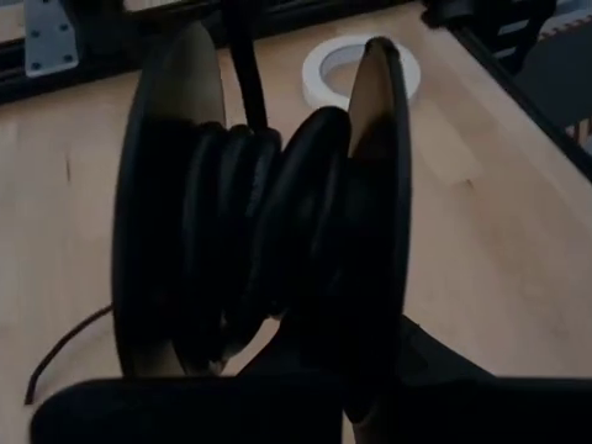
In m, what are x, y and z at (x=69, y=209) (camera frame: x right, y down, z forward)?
(-0.190, -0.011, 0.337)

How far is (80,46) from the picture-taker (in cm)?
41.3

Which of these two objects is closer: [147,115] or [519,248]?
[147,115]

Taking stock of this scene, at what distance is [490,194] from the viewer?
0.324 metres

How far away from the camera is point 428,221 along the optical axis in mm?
314

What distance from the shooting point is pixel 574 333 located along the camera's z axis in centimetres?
26.8

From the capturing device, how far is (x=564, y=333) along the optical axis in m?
0.269

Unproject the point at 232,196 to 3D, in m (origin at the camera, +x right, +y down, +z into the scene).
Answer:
(-0.013, -0.005, 0.084)

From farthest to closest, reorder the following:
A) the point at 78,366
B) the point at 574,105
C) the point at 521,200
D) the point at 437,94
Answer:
the point at 574,105
the point at 437,94
the point at 521,200
the point at 78,366

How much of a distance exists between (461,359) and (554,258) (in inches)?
11.32

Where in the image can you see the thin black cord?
(257, 210)

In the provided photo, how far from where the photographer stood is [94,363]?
272mm

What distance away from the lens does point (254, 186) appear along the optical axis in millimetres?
86

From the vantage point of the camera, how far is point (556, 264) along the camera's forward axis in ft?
0.960

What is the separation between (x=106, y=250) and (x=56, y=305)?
2.05 inches

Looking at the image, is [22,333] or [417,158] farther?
[417,158]

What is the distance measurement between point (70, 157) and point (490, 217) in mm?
368

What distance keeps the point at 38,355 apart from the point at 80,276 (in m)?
0.060
